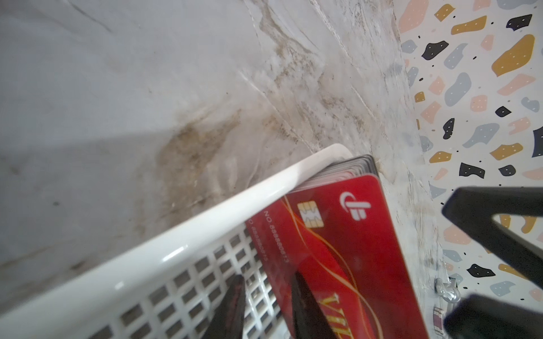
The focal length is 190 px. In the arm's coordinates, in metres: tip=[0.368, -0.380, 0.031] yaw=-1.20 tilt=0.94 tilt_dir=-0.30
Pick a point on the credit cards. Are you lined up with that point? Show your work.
Credit cards: at (338, 235)
Where the gripper would land if lowered straight down: (255, 279)
Error right in the image ~ 0.002 m
Error up in the image ~ 0.024 m
Image right, in the arm's axes = (cos(yaw), sin(yaw)) = (cos(-1.20), sin(-1.20)) = (0.362, -0.932)
Image up, in the arm's axes = (-sin(yaw), cos(yaw)) = (0.932, 0.362)
Move = error right * image right + error up * image up = 0.002 * (0.362, -0.932) + 0.024 * (0.932, 0.362) = (0.023, 0.007) m
New position = tip + move = (0.368, -0.380) + (0.023, 0.007) = (0.391, -0.373) m
Length of the move = sqrt(0.023**2 + 0.007**2) = 0.024 m
Lined up (within 0.02 m)? 0.024 >= 0.02, so no
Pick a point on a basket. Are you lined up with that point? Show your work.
Basket: at (205, 216)
Where the gripper would land if lowered straight down: (255, 279)
Error right in the image ~ -0.046 m
Error up in the image ~ 0.031 m
Image right, in the arm's axes = (cos(yaw), sin(yaw)) = (cos(-1.20), sin(-1.20)) = (0.362, -0.932)
Image up, in the arm's axes = (-sin(yaw), cos(yaw)) = (0.932, 0.362)
Move = error right * image right + error up * image up = -0.046 * (0.362, -0.932) + 0.031 * (0.932, 0.362) = (0.012, 0.054) m
New position = tip + move = (0.368, -0.380) + (0.012, 0.054) = (0.380, -0.326) m
Length of the move = sqrt(0.012**2 + 0.054**2) = 0.055 m
Lined up (within 0.02 m)? 0.055 >= 0.02, so no
